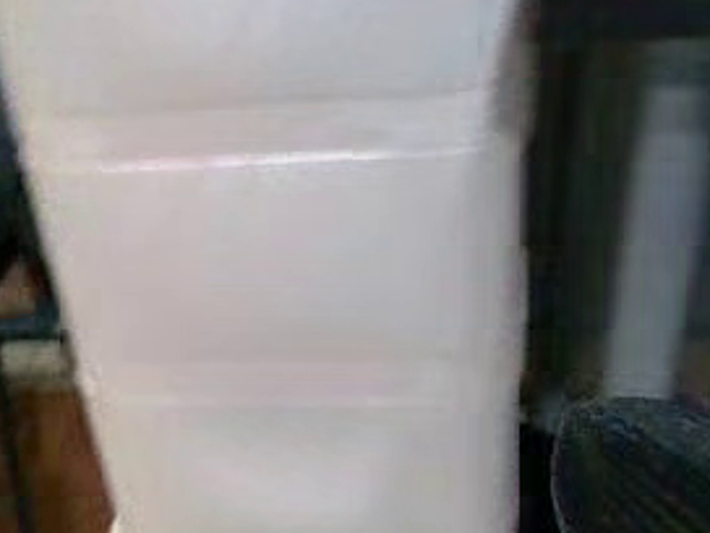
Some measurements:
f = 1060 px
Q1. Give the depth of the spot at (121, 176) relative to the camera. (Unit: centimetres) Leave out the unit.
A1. 62.7

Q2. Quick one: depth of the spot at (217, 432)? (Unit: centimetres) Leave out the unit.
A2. 72.0

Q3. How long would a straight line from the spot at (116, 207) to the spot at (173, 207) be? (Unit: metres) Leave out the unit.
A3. 0.037

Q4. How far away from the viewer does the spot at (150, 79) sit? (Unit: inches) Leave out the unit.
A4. 23.4

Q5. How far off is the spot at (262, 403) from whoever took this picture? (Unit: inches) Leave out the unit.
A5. 27.5

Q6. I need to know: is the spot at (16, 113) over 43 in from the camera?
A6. nope

